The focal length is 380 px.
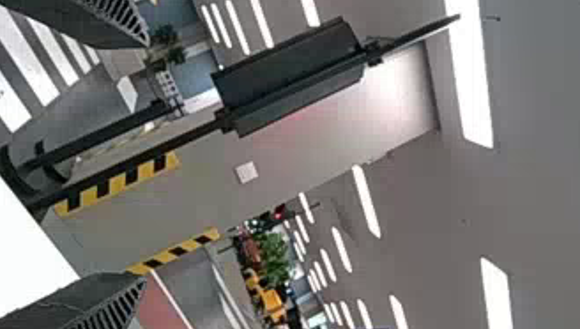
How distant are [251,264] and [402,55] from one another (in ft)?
21.999

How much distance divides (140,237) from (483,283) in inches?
111.16

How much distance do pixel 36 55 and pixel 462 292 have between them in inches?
176.02

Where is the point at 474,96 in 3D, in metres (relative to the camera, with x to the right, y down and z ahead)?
(1.192, -0.441, 2.459)

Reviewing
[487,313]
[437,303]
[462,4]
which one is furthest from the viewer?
[437,303]

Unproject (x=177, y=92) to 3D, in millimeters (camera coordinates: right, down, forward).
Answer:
(-3543, -2267, 12038)

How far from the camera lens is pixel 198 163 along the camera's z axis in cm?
250.2

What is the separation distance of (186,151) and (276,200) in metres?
0.742

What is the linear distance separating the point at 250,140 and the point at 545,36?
1.730 m

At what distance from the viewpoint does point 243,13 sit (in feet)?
23.599

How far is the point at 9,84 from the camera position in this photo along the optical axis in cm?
250.5

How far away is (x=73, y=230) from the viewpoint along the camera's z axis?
93.61 inches

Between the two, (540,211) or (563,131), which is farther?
(540,211)

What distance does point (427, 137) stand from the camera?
322.9 centimetres

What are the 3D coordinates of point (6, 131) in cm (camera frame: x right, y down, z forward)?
(-164.5, -19.0, 219.0)

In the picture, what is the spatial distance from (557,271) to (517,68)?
1.352 m

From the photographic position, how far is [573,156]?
1.964m

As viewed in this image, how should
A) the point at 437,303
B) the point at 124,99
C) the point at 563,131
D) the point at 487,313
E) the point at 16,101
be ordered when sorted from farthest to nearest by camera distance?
1. the point at 124,99
2. the point at 437,303
3. the point at 487,313
4. the point at 16,101
5. the point at 563,131

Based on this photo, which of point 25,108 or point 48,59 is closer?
point 25,108

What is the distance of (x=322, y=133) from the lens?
2723 millimetres

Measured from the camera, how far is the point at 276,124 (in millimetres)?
2590

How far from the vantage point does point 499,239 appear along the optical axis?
9.390ft

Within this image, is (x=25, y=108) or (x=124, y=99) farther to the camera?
(x=124, y=99)
